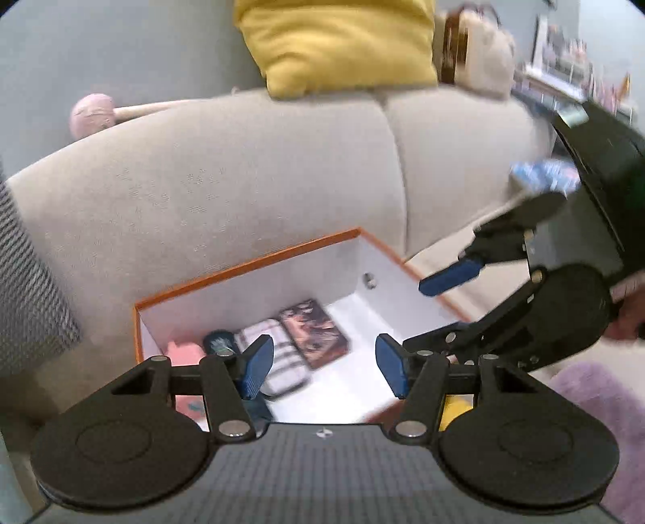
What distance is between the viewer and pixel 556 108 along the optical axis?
0.653m

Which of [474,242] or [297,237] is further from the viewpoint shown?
[297,237]

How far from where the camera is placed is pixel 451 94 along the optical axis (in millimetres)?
511

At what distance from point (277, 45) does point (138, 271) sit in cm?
33.5

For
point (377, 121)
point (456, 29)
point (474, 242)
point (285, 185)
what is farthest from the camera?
point (456, 29)

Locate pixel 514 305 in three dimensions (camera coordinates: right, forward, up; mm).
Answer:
(89, 118, -17)

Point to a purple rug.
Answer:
(597, 403)

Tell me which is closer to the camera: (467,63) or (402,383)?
(402,383)

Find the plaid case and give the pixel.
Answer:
[278, 364]

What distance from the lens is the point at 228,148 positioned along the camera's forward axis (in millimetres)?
314

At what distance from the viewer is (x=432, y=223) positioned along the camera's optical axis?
53.8 centimetres

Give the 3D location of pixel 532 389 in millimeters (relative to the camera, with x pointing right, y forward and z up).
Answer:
(60, 65, -34)

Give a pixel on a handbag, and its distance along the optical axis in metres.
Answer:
(476, 48), 0.497 metres

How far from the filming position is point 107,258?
0.861ft

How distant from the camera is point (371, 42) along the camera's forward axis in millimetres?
367

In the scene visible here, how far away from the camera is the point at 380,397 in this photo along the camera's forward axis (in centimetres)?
29.8

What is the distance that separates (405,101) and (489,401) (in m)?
0.506

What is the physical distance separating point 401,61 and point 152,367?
1.820 ft

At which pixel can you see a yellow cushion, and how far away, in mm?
(339, 40), 340 mm

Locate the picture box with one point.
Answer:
(315, 335)

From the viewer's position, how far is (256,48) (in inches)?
13.20

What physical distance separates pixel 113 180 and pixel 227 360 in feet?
0.887
